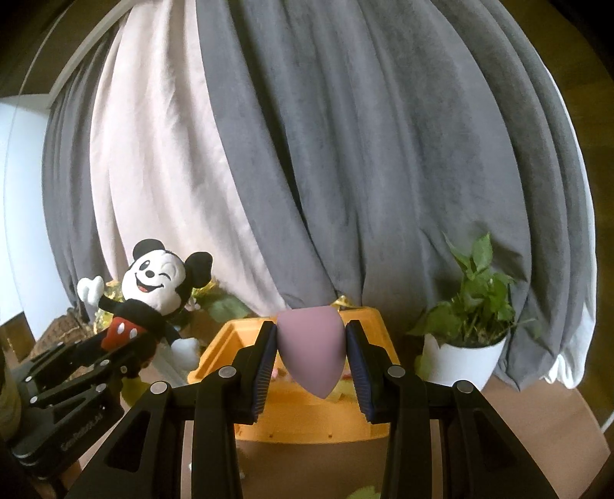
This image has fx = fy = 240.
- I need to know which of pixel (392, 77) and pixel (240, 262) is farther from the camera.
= pixel (240, 262)
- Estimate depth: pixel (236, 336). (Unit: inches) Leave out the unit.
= 16.8
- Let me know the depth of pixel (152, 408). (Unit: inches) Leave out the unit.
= 2.0
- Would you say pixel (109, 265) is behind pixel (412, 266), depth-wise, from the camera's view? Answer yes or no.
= yes
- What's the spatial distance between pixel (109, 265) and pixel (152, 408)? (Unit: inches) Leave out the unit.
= 28.6
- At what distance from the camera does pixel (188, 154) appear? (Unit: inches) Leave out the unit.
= 15.3
